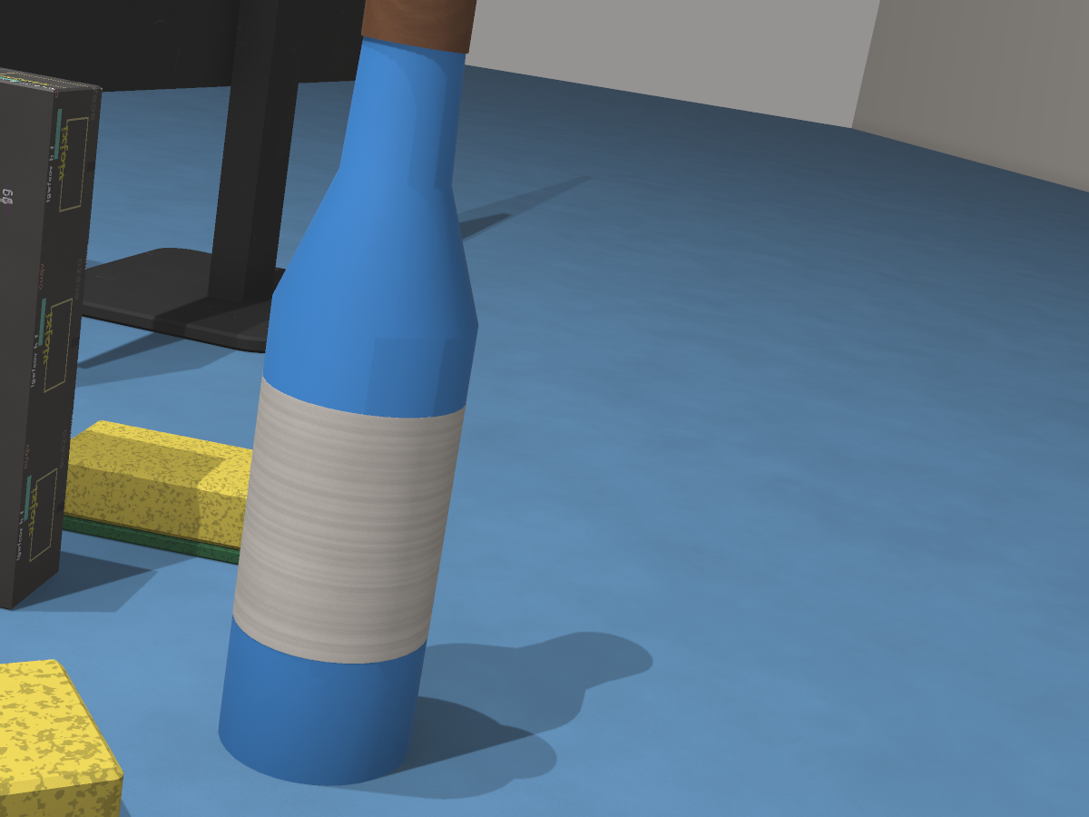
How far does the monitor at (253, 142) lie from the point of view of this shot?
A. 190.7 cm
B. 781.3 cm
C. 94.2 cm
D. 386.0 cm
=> C.
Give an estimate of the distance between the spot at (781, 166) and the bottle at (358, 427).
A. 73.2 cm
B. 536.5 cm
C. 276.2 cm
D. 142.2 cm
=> C.
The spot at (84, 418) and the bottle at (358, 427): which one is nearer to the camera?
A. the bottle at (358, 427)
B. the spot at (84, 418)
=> A.
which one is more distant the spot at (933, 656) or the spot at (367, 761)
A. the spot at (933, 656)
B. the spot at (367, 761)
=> A.
